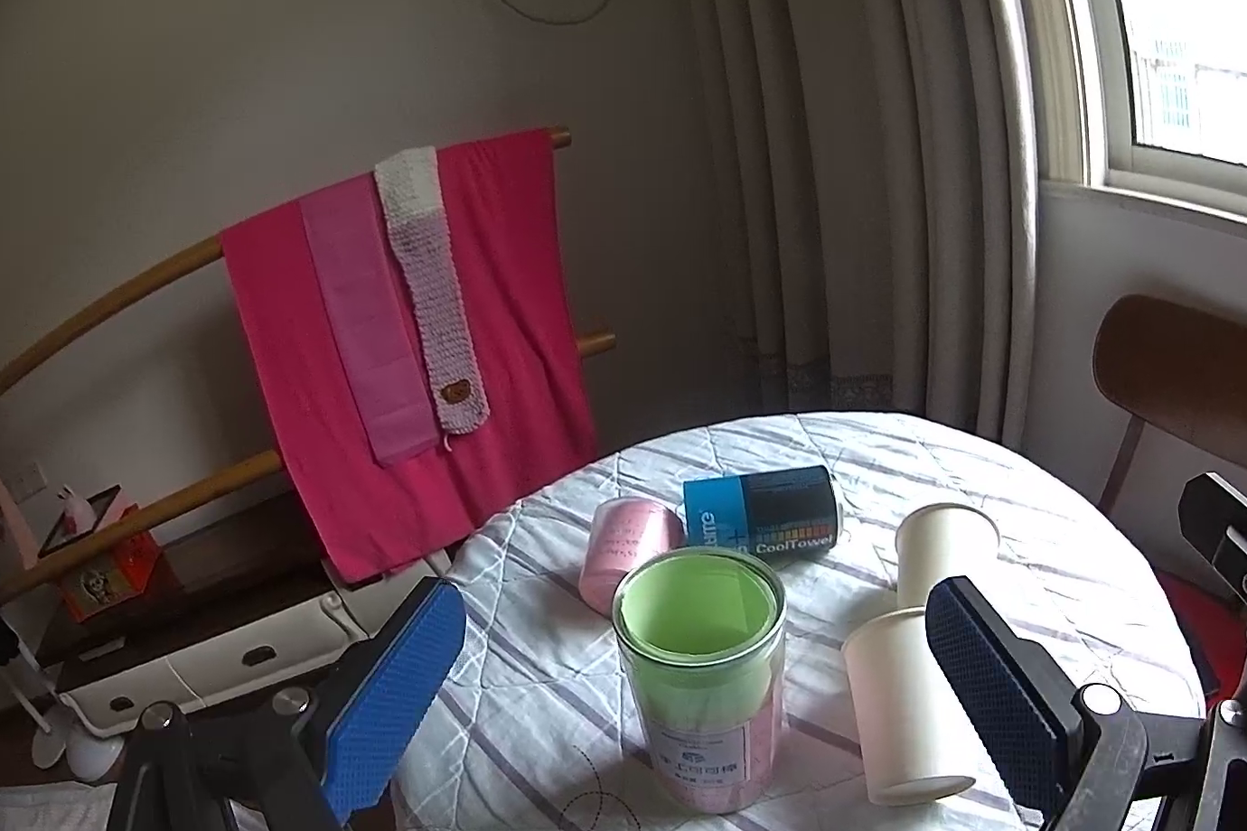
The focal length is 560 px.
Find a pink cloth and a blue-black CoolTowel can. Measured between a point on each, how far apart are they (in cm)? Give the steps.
Pink cloth: at (375, 517), depth ≈ 98.6 cm
Blue-black CoolTowel can: at (776, 512), depth ≈ 36.6 cm
Offset in the image plane ≈ 70.9 cm
Depth offset = 98.6 - 36.6 = 62.0 cm
Total distance = √(offset in the image plane² + depth offset²) = √(70.9² + 62.0²) = 94.2 cm
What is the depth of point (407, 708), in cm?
7.9
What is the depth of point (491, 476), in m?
1.093
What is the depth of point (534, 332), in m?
1.068
